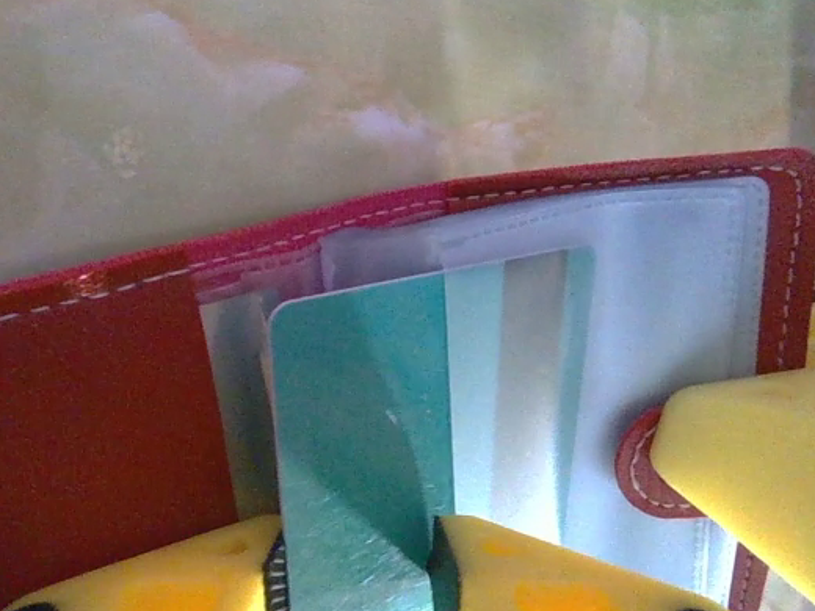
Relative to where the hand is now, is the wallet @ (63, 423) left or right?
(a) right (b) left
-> b
